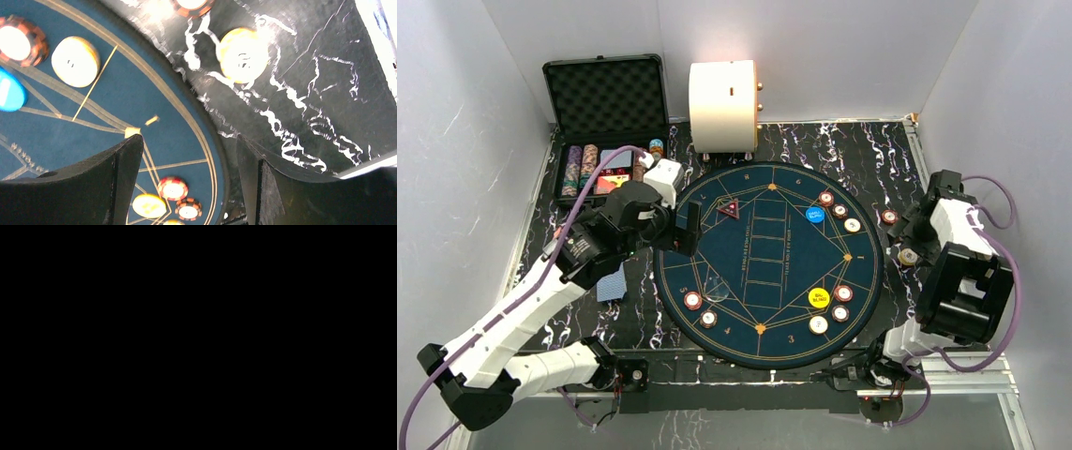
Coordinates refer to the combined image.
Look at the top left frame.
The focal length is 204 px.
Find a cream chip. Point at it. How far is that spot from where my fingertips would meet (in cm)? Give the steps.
Where the fingertips would meet: pixel (188, 138), depth ≈ 14.9 cm
Cream chip: pixel (244, 53), depth ≈ 17.2 cm
Forward = object depth - fingertip depth = 17.2 - 14.9 = 2.3 cm
Right of the fingertips ≈ 4.6 cm
Down from the fingertips ≈ -6.9 cm
Distance = √(forward² + right² + down²) = √(2.3² + 4.6² + (-6.9)²) = 8.6 cm
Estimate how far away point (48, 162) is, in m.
0.272
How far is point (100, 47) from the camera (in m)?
0.191
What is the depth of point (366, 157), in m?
0.256
